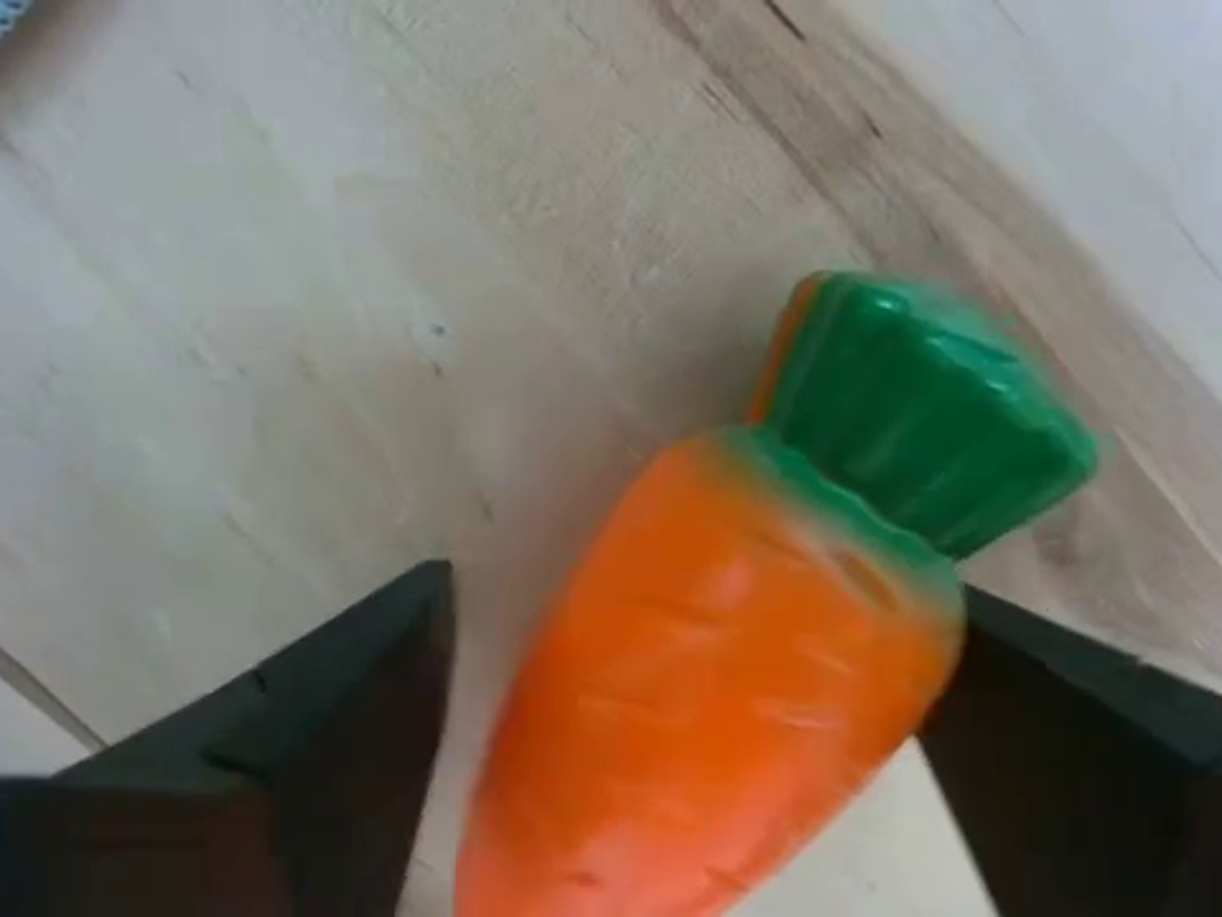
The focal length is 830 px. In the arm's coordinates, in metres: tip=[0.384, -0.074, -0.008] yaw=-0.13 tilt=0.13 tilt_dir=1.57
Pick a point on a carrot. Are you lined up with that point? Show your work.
Carrot: pixel (734, 640)
Going straight down, the gripper lands at: (694, 596)
Error right in the picture ≈ 0.001 m
Error up in the picture ≈ 0.011 m (as if seen from straight overhead; perspective puts the point's pixel below the landing spot)
Picture right, in the arm's axes = (cos(yaw), sin(yaw)) = (cos(-0.13), sin(-0.13)) = (0.992, -0.130)
Picture up, in the arm's axes = (-sin(yaw), cos(yaw)) = (0.130, 0.992)
Move = error right × picture right + error up × picture up = 0.001 × (0.992, -0.130) + 0.011 × (0.130, 0.992) = (0.002, 0.011) m
New position = tip + move = (0.384, -0.074) + (0.002, 0.011) = (0.386, -0.063) m
Length of the move = √(0.002² + 0.011²) = 0.011 m
Lined up (within 0.02 m)? 0.011 < 0.02, so yes
